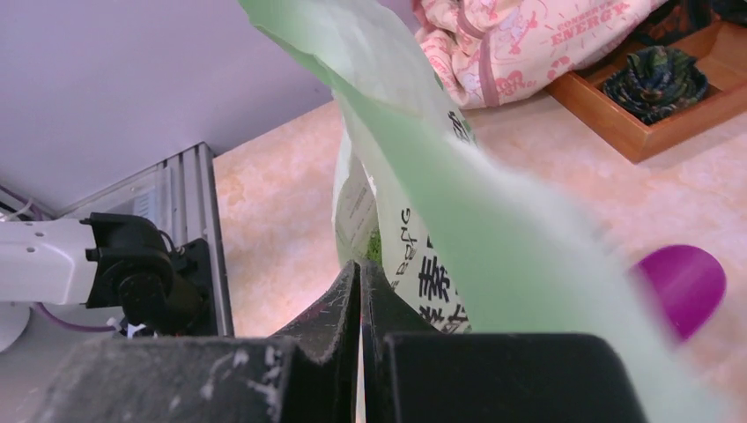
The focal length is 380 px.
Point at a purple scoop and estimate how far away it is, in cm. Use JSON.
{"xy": [683, 272], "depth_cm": 29.0}
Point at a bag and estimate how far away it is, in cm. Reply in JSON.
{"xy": [501, 46], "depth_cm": 42.6}
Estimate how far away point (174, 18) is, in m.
0.505
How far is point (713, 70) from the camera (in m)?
0.442
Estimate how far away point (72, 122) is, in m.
0.553
